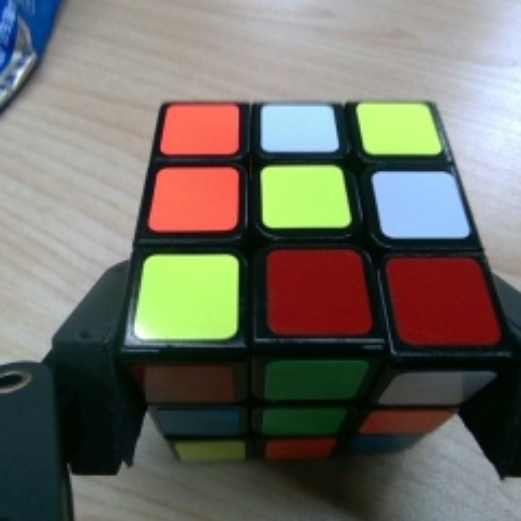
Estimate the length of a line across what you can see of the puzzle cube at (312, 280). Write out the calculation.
Real span ≈ 5.1 cm
Endpoints: (130, 282), (488, 279)
Apparent span = √((488 - 130)² + (282 - 279)²) = 358 px
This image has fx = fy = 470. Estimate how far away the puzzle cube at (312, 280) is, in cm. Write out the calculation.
Depth = focal length × real span / apparent span = 470 × 5.1 / 358 = 6.7 cm
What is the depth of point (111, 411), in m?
0.067
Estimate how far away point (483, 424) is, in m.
0.074
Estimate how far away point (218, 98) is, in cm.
18.4
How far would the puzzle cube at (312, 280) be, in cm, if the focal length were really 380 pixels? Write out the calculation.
Depth = focal length × real span / apparent span = 380 × 5.1 / 358 = 5.4 cm
